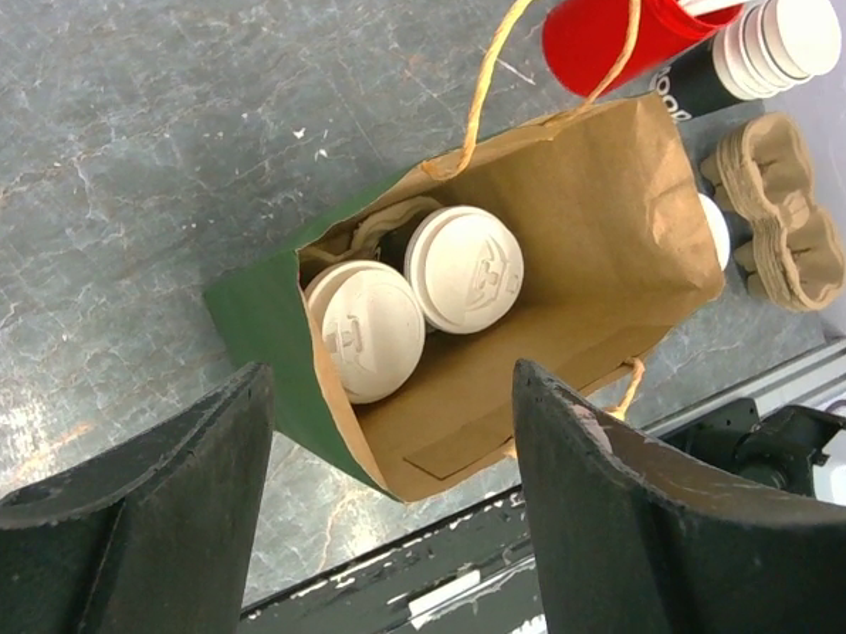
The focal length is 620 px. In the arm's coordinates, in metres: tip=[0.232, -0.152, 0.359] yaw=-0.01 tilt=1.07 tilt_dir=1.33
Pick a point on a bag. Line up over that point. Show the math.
Bag: at (582, 176)
Where the gripper would land: (215, 380)
Offset right in the picture ≈ 0.186 m
Offset up in the picture ≈ 0.120 m
Picture right, in the arm's axes = (cos(yaw), sin(yaw)) = (cos(-0.01), sin(-0.01)) = (1.000, -0.010)
Picture up, in the arm's axes = (-sin(yaw), cos(yaw)) = (0.010, 1.000)
Move = offset right · picture right + offset up · picture up = 0.186 · (1.000, -0.010) + 0.120 · (0.010, 1.000) = (0.187, 0.118) m
Goal = tip + move = (0.232, -0.152) + (0.187, 0.118) = (0.419, -0.034) m
Distance to move = √(0.187² + 0.118²) = 0.221 m
Lined up already (within 0.02 m)? 0.221 ≥ 0.02, so no
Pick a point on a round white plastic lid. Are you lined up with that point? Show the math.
Round white plastic lid: at (374, 328)
Where the gripper would land: (215, 380)
Offset right in the picture ≈ 0.076 m
Offset up in the picture ≈ 0.031 m
Picture right, in the arm's axes = (cos(yaw), sin(yaw)) = (cos(-0.01), sin(-0.01)) = (1.000, -0.010)
Picture up, in the arm's axes = (-sin(yaw), cos(yaw)) = (0.010, 1.000)
Move = offset right · picture right + offset up · picture up = 0.076 · (1.000, -0.010) + 0.031 · (0.010, 1.000) = (0.076, 0.030) m
Goal = tip + move = (0.232, -0.152) + (0.076, 0.030) = (0.308, -0.122) m
Distance to move = √(0.076² + 0.030²) = 0.082 m
Lined up (within 0.02 m)? 0.082 ≥ 0.02, so no
